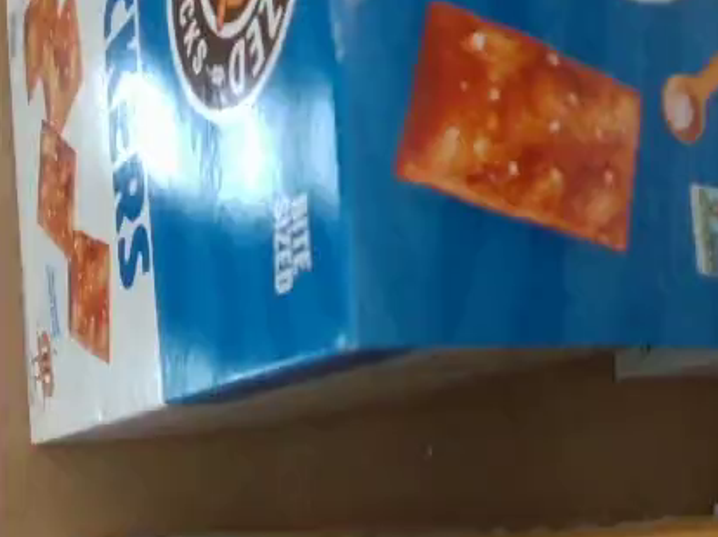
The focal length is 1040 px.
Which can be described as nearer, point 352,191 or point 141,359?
point 352,191

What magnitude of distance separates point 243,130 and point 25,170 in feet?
0.534

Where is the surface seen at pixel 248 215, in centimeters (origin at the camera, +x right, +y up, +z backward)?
(-1.7, 0.8, -15.8)

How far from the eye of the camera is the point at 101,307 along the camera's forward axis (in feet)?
0.761

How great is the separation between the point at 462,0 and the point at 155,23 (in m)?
0.082

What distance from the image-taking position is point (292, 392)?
0.576 ft

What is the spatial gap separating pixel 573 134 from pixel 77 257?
0.147 meters

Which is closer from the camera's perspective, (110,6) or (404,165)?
(404,165)

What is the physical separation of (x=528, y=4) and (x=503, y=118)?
0.017m

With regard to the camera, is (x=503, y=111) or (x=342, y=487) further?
(x=342, y=487)

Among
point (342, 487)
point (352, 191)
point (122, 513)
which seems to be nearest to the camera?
point (352, 191)

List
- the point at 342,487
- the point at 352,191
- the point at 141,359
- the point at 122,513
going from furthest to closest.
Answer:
the point at 342,487 → the point at 122,513 → the point at 141,359 → the point at 352,191

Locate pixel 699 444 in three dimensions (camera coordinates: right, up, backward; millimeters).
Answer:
(138, -71, -417)

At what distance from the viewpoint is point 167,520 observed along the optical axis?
0.321 m

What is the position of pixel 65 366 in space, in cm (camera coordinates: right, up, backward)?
(-7.4, -2.5, -26.7)

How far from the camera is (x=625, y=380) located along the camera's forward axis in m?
0.407

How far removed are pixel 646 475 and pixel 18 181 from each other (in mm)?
253

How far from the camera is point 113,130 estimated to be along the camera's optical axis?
0.729 ft

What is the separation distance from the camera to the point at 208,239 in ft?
0.567

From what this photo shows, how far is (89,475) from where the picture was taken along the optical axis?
1.029 ft

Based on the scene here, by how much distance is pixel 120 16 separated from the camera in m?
0.218

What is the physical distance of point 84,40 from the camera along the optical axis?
243 mm

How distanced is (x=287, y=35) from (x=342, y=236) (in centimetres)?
3.5
